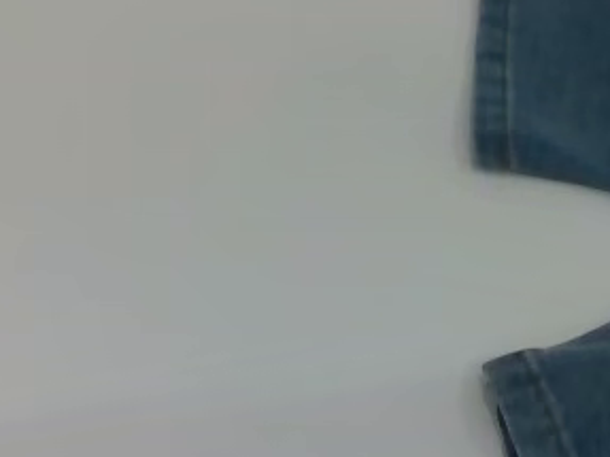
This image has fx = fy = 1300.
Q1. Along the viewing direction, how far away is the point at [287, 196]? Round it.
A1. Around 0.56 m.

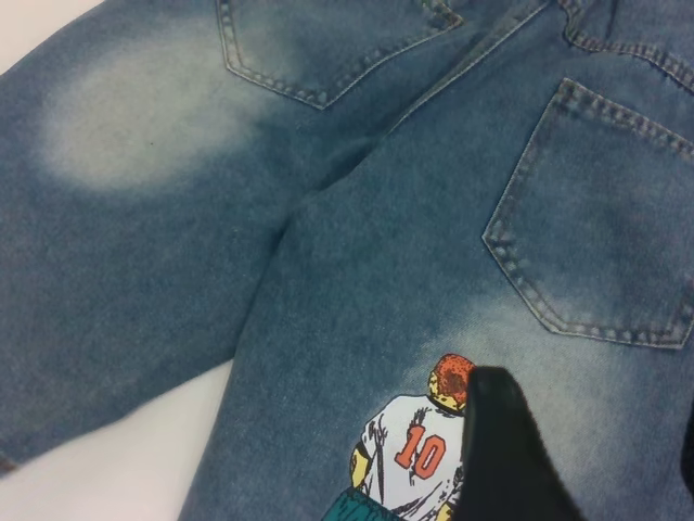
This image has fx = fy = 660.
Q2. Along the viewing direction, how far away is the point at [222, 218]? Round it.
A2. Around 0.38 m.

